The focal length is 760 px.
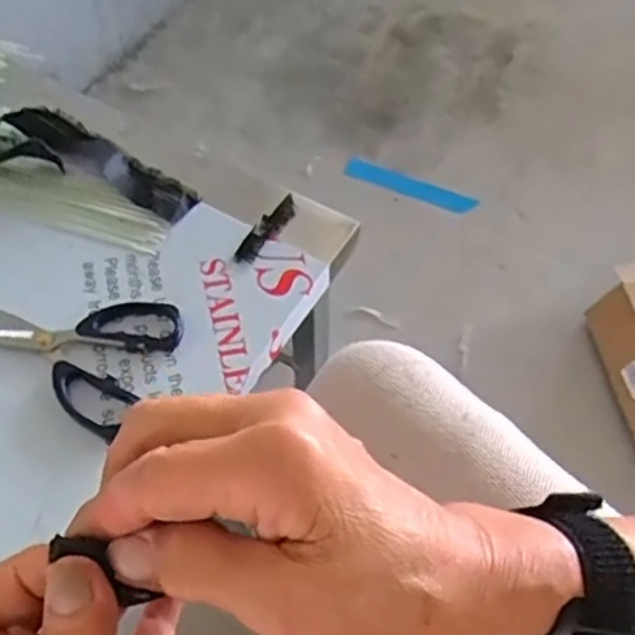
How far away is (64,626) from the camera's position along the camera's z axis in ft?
0.71

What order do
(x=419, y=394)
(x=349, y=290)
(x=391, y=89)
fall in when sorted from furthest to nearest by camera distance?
1. (x=391, y=89)
2. (x=349, y=290)
3. (x=419, y=394)

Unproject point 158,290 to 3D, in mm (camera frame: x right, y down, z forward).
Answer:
(-136, -22, 644)

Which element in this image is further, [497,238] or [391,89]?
[391,89]

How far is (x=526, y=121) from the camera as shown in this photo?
4.579ft

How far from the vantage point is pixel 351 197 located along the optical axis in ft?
4.33

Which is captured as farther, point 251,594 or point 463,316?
point 463,316

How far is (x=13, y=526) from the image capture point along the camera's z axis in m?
0.53

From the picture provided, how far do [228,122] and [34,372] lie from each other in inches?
36.68

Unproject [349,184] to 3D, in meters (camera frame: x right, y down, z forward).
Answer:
(0.054, -0.228, 1.333)

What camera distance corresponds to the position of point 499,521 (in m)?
0.27

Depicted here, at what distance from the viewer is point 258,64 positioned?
152.0 centimetres

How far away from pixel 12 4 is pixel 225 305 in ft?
2.87

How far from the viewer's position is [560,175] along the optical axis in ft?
4.47

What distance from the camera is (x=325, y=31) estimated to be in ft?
5.05

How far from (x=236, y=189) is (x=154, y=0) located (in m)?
0.91

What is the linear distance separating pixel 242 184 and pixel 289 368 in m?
0.23

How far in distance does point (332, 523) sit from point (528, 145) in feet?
4.26

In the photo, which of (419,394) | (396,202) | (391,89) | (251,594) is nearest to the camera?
(251,594)

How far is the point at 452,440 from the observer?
0.50 m

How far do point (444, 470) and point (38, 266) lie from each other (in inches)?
15.78

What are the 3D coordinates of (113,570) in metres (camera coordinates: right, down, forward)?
(-0.064, 0.080, 0.232)

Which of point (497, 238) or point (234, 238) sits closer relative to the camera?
point (234, 238)
